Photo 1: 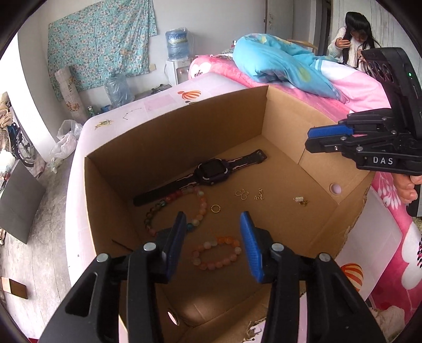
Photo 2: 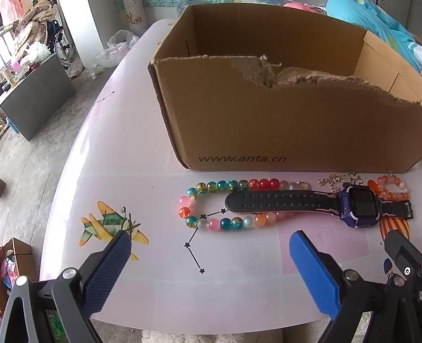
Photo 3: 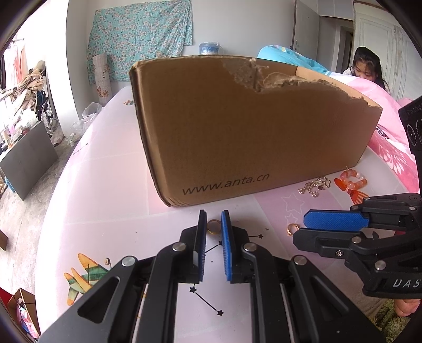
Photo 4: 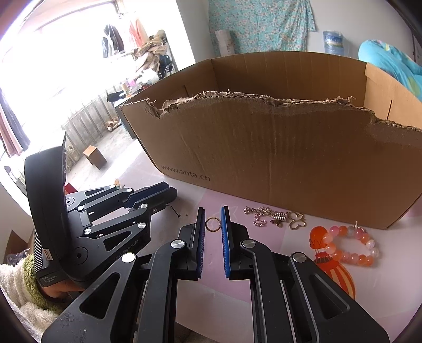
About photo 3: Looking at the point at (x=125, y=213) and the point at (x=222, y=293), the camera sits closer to the point at (x=222, y=293).
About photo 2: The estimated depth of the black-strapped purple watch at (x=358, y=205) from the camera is 14 centimeters.
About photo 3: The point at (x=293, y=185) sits 16 centimeters from the camera.
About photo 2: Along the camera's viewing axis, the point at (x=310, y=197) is 15 centimeters out.
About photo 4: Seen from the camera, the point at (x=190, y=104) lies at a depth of 10 centimeters.
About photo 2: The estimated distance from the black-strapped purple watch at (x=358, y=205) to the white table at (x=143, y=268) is 19 centimeters.
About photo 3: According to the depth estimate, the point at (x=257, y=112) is 9 centimeters from the camera.
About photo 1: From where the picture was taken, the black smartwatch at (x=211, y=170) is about 25 centimeters away.
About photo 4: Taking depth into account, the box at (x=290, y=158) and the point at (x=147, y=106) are 12 centimeters apart.
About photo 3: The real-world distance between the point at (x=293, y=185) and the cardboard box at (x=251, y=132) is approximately 9 centimeters.
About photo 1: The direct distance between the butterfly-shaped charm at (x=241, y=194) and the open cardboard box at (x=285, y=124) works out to 14 centimeters.
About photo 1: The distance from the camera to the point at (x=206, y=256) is 18 centimeters.
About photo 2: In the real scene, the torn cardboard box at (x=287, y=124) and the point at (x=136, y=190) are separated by 14 centimeters, point to point.
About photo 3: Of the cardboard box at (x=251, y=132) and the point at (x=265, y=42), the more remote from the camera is the point at (x=265, y=42).
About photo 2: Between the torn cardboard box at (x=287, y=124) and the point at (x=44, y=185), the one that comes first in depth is the torn cardboard box at (x=287, y=124).
